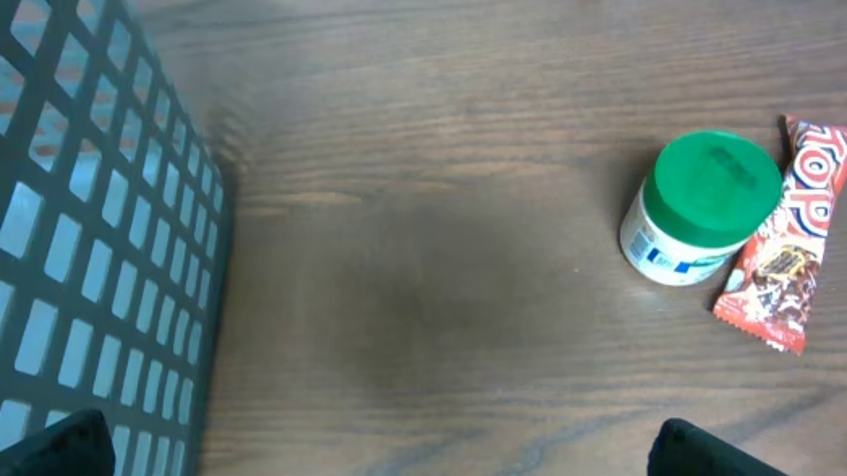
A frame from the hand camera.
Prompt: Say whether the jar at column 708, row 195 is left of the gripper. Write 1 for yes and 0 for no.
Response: 0

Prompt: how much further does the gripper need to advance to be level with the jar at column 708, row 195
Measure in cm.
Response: 20.4 cm

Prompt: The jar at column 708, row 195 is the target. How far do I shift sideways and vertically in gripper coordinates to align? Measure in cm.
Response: 17.5 cm right; 2.1 cm down

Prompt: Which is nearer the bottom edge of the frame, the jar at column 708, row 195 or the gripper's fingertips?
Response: the gripper's fingertips

